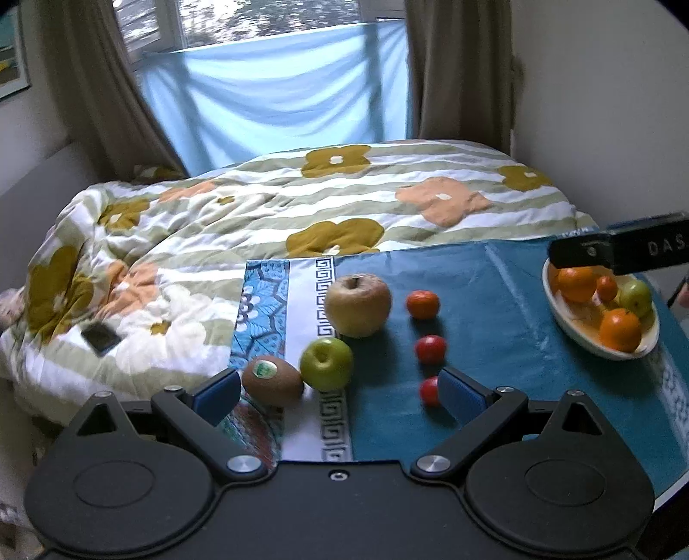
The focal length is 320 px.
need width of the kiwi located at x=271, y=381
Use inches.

Around 2.4 inches

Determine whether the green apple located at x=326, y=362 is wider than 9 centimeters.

No

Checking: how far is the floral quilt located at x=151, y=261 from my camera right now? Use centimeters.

Around 85.4 centimeters

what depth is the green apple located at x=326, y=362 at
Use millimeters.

Around 288 millimeters

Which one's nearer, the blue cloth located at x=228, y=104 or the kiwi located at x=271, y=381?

The kiwi

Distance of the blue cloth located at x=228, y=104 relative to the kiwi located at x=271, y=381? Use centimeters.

Around 151.9 centimeters

